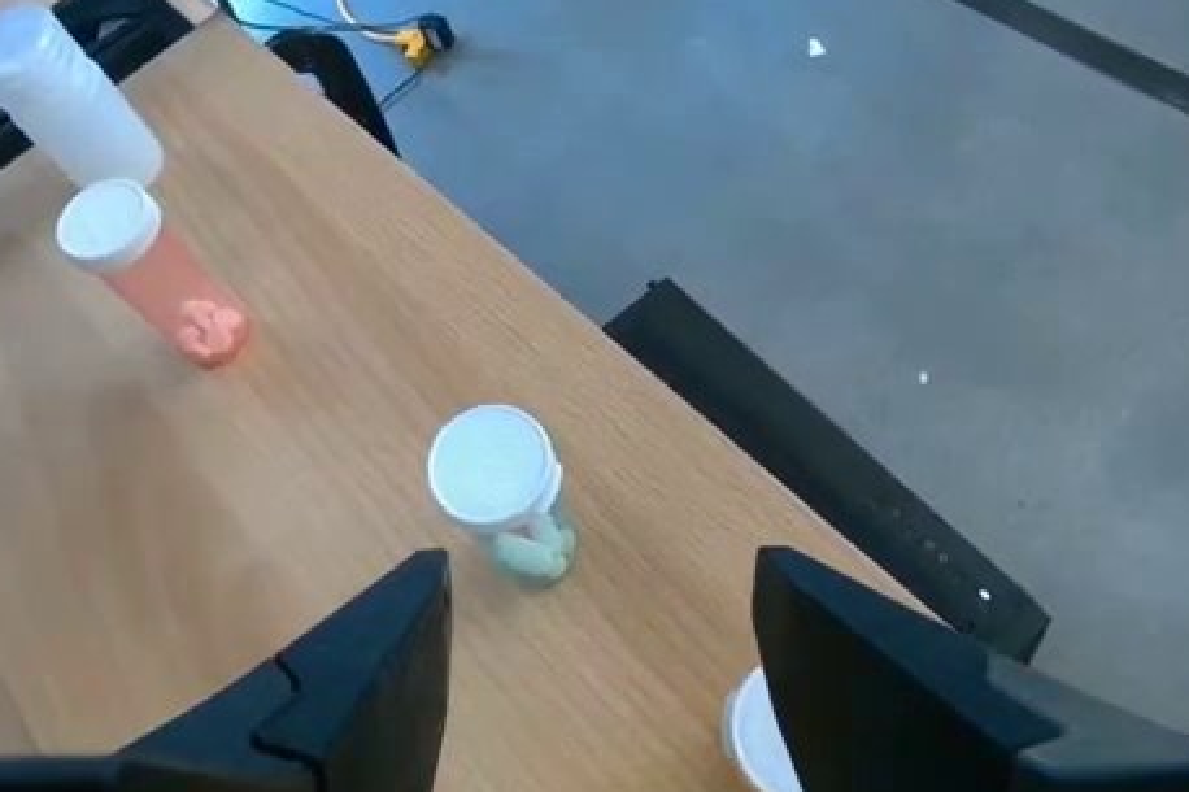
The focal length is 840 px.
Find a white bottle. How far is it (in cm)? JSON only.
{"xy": [32, 68], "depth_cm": 26.1}
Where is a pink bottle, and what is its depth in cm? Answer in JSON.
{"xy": [118, 240], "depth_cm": 22.3}
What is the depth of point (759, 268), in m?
1.377
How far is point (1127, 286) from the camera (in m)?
1.259
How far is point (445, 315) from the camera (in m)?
0.263
